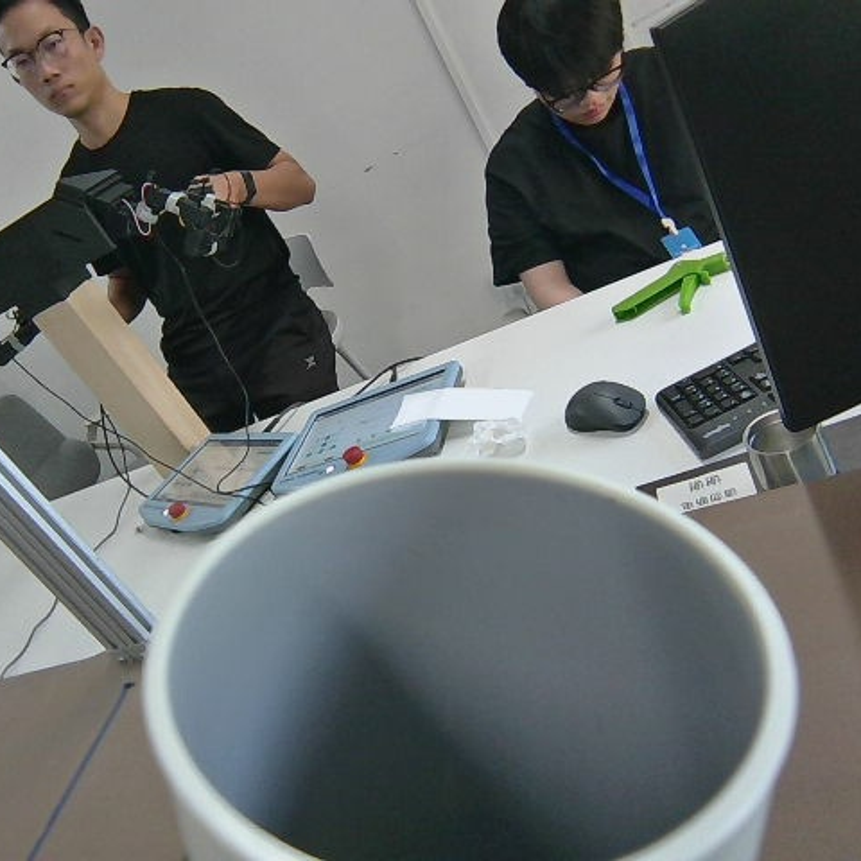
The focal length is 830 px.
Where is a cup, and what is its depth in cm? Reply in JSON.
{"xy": [433, 659], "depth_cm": 14.9}
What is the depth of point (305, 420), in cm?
144.3
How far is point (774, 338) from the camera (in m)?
0.58
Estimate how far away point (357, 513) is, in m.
0.13
